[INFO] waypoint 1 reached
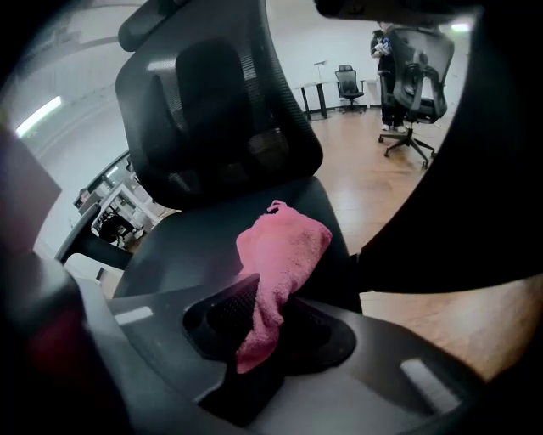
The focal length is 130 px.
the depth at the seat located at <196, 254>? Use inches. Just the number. 7.0
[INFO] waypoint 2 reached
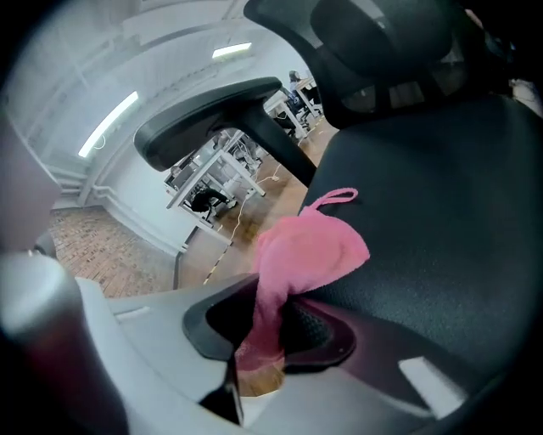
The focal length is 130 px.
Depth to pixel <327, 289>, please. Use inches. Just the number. 3.9
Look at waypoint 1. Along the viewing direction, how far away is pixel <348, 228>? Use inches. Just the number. 24.2
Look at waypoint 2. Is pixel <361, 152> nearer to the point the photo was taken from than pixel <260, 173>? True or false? True
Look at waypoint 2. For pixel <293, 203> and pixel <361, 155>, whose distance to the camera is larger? pixel <293, 203>
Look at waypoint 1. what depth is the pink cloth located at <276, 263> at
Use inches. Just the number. 3.9
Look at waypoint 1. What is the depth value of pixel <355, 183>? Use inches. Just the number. 31.5
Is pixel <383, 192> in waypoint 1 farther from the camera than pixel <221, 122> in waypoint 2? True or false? True
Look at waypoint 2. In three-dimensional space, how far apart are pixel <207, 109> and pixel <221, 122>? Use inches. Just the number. 1.7
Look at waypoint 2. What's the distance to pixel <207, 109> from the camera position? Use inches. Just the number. 3.4
